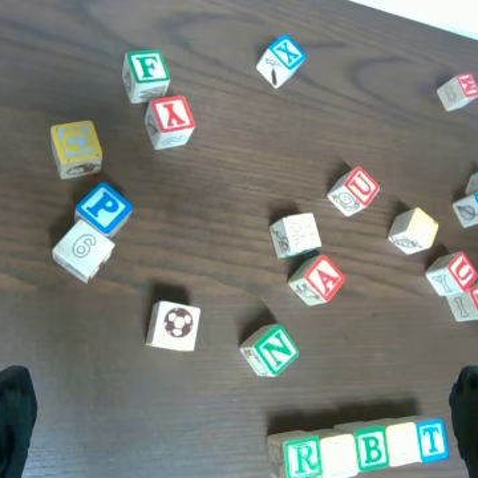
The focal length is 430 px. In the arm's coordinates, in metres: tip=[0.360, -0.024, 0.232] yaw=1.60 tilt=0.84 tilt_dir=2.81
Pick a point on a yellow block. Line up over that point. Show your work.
Yellow block: at (75, 141)
Spot straight below the gripper: (113, 383)
Gap right in the picture ≈ -0.046 m
Gap up in the picture ≈ 0.165 m
Picture right, in the arm's axes = (cos(yaw), sin(yaw)) = (cos(1.60), sin(1.60)) = (-0.029, 1.000)
Picture up, in the arm's axes = (-sin(yaw), cos(yaw)) = (-1.000, -0.029)
Move = gap right · picture right + gap up · picture up = -0.046 · (-0.029, 1.000) + 0.165 · (-1.000, -0.029) = (-0.164, -0.051) m
New position = tip + move = (0.360, -0.024) + (-0.164, -0.051) = (0.196, -0.075) m
Length of the move = √((-0.164)² + (-0.051)²) = 0.172 m
Lined up to begin with (within 0.02 m)? 0.172 ≥ 0.02, so no
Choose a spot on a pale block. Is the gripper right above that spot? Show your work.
Pale block: at (412, 234)
Spot straight below the gripper: (113, 383)
Gap right in the picture ≈ 0.257 m
Gap up in the picture ≈ 0.135 m
Picture right, in the arm's axes = (cos(yaw), sin(yaw)) = (cos(1.60), sin(1.60)) = (-0.029, 1.000)
Picture up, in the arm's axes = (-sin(yaw), cos(yaw)) = (-1.000, -0.029)
Move = gap right · picture right + gap up · picture up = 0.257 · (-0.029, 1.000) + 0.135 · (-1.000, -0.029) = (-0.142, 0.253) m
New position = tip + move = (0.360, -0.024) + (-0.142, 0.253) = (0.218, 0.229) m
Length of the move = √((-0.142)² + 0.253²) = 0.290 m
Lined up (within 0.02 m)? 0.290 ≥ 0.02, so no
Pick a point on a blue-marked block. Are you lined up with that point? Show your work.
Blue-marked block: at (105, 210)
Spot straight below the gripper: (113, 383)
Gap right in the picture ≈ -0.020 m
Gap up in the picture ≈ 0.117 m
Picture right, in the arm's axes = (cos(yaw), sin(yaw)) = (cos(1.60), sin(1.60)) = (-0.029, 1.000)
Picture up, in the arm's axes = (-sin(yaw), cos(yaw)) = (-1.000, -0.029)
Move = gap right · picture right + gap up · picture up = -0.020 · (-0.029, 1.000) + 0.117 · (-1.000, -0.029) = (-0.116, -0.023) m
New position = tip + move = (0.360, -0.024) + (-0.116, -0.023) = (0.244, -0.047) m
Length of the move = √((-0.116)² + (-0.023)²) = 0.118 m
Lined up (within 0.02 m)? 0.118 ≥ 0.02, so no
